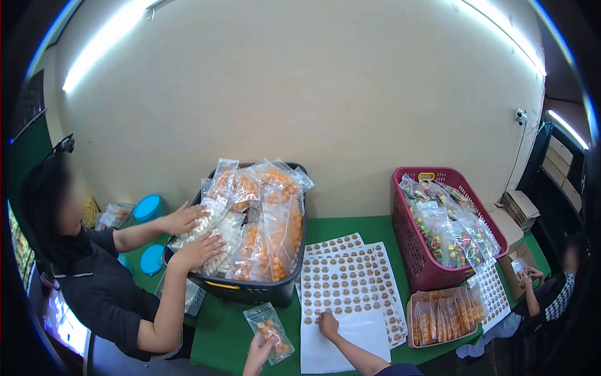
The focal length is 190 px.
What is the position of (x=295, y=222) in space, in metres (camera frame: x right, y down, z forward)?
(-0.027, 0.098, 0.588)

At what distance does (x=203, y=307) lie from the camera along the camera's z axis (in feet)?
1.991

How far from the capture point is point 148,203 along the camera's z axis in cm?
85.7

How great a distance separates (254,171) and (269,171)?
6.0cm

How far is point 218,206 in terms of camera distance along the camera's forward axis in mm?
634

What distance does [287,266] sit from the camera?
1.564 ft

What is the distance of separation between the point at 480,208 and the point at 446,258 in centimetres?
41.2

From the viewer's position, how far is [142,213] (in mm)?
813

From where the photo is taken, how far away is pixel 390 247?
85.7 cm

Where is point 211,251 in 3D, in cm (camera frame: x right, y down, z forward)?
(-24.0, 15.7, 43.7)

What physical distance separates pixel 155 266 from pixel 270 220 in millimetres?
743

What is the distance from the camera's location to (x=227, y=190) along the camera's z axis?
69.2 centimetres

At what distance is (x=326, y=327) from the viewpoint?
0.513 m

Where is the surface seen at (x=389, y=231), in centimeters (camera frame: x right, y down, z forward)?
(45.8, 21.8, 93.8)

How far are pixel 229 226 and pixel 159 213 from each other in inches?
26.54

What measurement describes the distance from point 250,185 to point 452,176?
3.247 feet

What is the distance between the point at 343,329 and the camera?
0.563 meters

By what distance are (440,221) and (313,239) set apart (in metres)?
0.605
